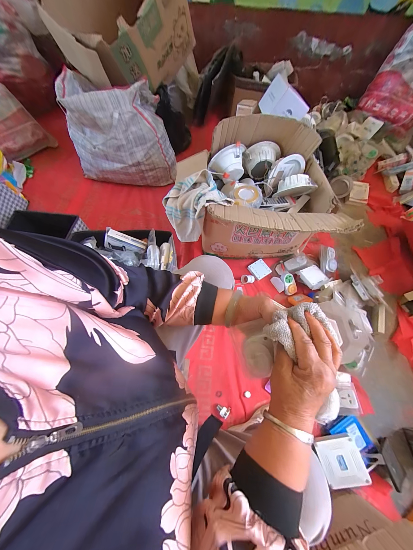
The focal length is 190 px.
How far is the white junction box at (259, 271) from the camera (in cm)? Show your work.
Edge pixels: (253, 262), (265, 277)
Real size ≈ 9.5 cm
Size in the image = √((265 − 253)² + (277 − 262)²) = 19 px
Distance = focal length × real size ÷ size in the image = 190 × 9.5 ÷ 19 = 95.0 cm
